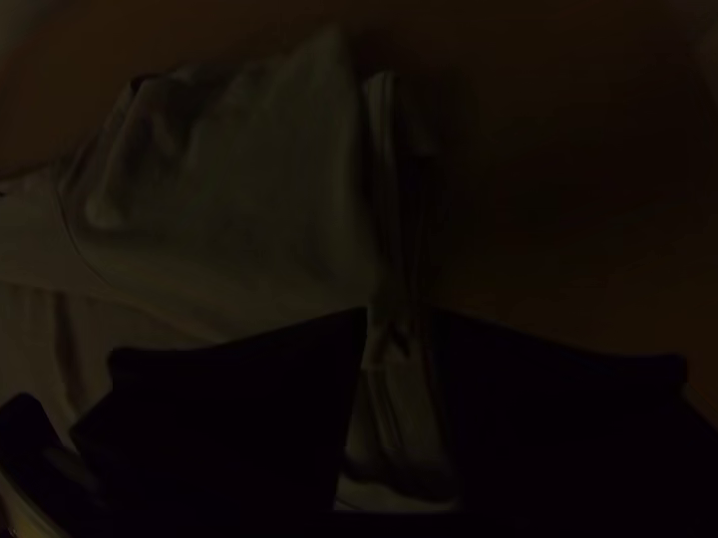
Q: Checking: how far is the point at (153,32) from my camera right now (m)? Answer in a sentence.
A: Looking through the camera, the point at (153,32) is about 0.171 metres away.
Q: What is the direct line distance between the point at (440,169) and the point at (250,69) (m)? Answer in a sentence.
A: As the crow flies, the point at (440,169) to the point at (250,69) is 0.119 metres.
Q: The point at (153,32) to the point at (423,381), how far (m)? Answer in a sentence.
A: The vector from the point at (153,32) to the point at (423,381) has a length of 0.285 metres.
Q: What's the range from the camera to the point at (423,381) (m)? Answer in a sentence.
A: The distance from the camera to the point at (423,381) is 0.146 metres.
